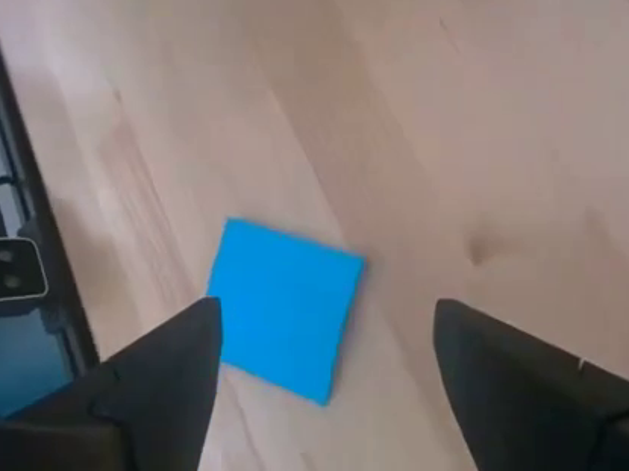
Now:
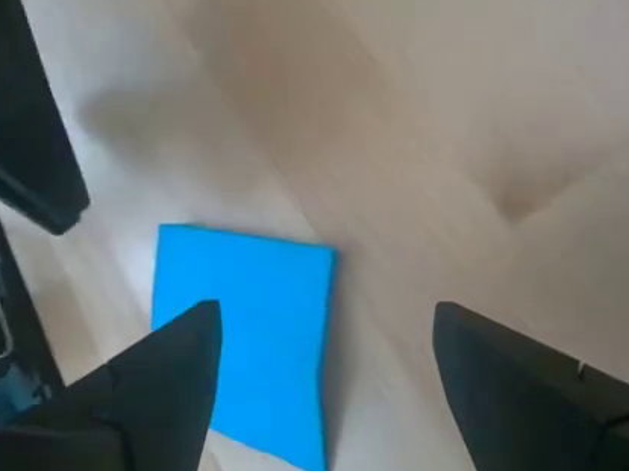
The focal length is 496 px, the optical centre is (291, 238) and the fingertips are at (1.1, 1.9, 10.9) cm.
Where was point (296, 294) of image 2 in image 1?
[331, 284]
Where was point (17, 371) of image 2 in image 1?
[45, 311]
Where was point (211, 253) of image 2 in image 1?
[269, 247]
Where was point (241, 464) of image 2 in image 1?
[256, 391]
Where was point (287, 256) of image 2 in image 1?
[325, 258]
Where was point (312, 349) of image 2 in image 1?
[337, 321]
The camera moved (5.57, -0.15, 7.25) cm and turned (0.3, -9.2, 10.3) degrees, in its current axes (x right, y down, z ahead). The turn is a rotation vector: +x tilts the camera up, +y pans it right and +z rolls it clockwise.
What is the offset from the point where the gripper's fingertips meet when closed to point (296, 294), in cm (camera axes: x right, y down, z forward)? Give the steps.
In image 1: (331, 284)
Lens distortion: small
Corrected for the turn = (331, 284) rotated by (-0.3, 9.2, -10.3) degrees = (421, 273)
Parallax in x = 421 − 296 = 125 px
Pixels from centre = 421 − 291 = 130 px
Depth = (focal length × move right − pixels from centre × move ahead) ÷ parallax = (496 × 5.57 − 130 × 7.25) ÷ 125 = (2762.72 − 942.5) ÷ 125 = 1820.22 ÷ 125 = 14.6 cm
Right of the camera = (x − centre x) × depth ÷ focal length = (296 − 291) × 14.6 ÷ 496 = 0.1 cm
Down from the camera = (y − centre y) × depth ÷ focal length = (294 − 238) × 14.6 ÷ 496 = 1.6 cm
Offset = (right, down, depth) − fingertips = (0.1, 1.6, 14.6) − (1.1, 1.9, 10.9) = (-1.0, -0.3, 3.7) cm
Between the fingers? no
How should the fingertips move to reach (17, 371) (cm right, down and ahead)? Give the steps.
In image 1: (45, 311)
Lens distortion: small
Corrected for the turn = (45, 311) rotated by (-0.3, 9.2, -10.3) degrees = (153, 343)
Parallax in x = 153 − 17 = 136 px
Pixels from centre = 153 − 291 = -138 px
Depth = (focal length × move right − pixels from centre × move ahead) ÷ parallax = (496 × 5.57 − (-138) × 7.25) ÷ 136 = (2762.72 − (-1000.5)) ÷ 136 = 3763.22 ÷ 136 = 27.7 cm
Right of the camera ≈ -15.5 cm
Down from the camera ≈ 7.5 cm
Offset = (right, down, depth) − fingertips = (-15.5, 7.5, 27.7) − (1.1, 1.9, 10.9) = (-16.6, 5.6, 16.8) cm
Between the fingers? no
